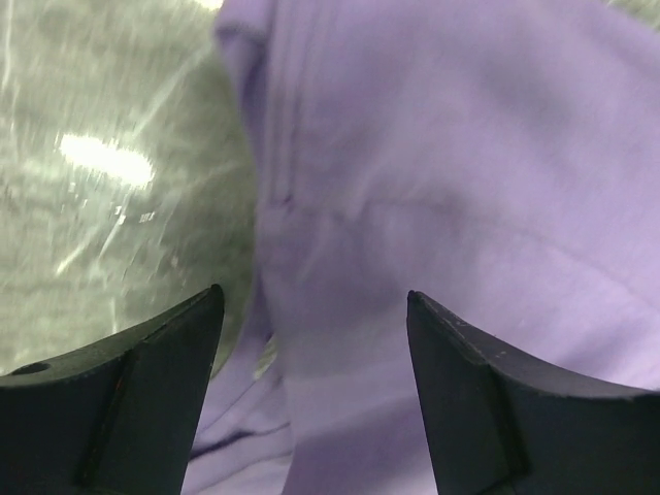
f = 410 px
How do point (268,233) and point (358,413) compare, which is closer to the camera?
point (268,233)
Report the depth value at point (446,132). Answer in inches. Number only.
5.5
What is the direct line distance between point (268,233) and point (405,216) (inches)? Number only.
2.0
